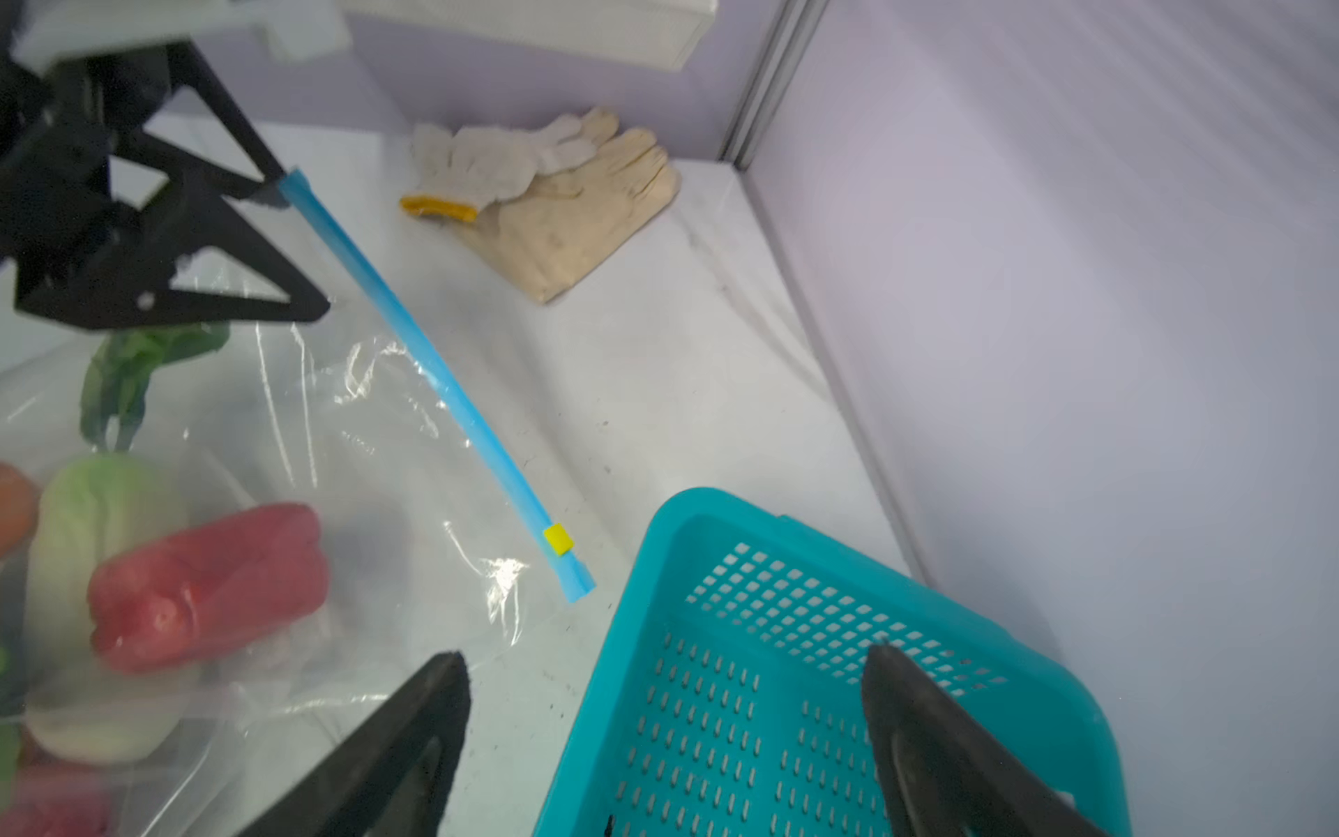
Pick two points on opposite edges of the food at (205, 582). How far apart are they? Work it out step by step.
Real span ~ 5.3 cm
Edge pixels: (189, 530), (228, 652)
Apparent span = sqrt((228 - 189)**2 + (652 - 530)**2) = 128 px
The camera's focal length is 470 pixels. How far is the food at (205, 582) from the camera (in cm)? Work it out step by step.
Depth = focal length * real span / apparent span = 470 * 5.3 / 128 = 19.5 cm
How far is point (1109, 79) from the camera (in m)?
0.263
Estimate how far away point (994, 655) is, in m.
0.244
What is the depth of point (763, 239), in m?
0.513
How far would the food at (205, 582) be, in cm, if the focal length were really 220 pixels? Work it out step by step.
Depth = focal length * real span / apparent span = 220 * 5.3 / 128 = 9.1 cm
